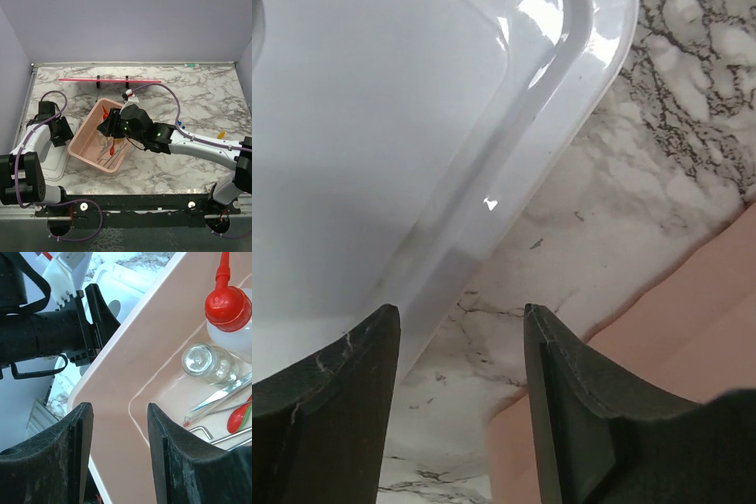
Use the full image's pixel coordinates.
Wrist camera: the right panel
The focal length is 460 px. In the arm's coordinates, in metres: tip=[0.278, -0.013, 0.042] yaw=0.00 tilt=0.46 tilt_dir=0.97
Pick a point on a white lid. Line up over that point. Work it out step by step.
White lid: pixel (331, 158)
Spot straight below the gripper: (448, 280)
Error right in the picture ≈ -0.034 m
Error up in the picture ≈ 0.048 m
Picture right, in the arm's axes = (cos(yaw), sin(yaw)) = (cos(0.00), sin(0.00)) = (1.000, 0.000)
Picture up, in the arm's axes = (-sin(yaw), cos(yaw)) = (0.000, 1.000)
Move = error right × picture right + error up × picture up = -0.034 × (1.000, 0.000) + 0.048 × (0.000, 1.000) = (-0.034, 0.048) m
New position = tip + move = (0.278, -0.013) + (-0.034, 0.048) = (0.244, 0.035) m
Length of the move = √((-0.034)² + 0.048²) = 0.059 m
Lined up before moving (within 0.02 m)? 0.059 ≥ 0.02, so no
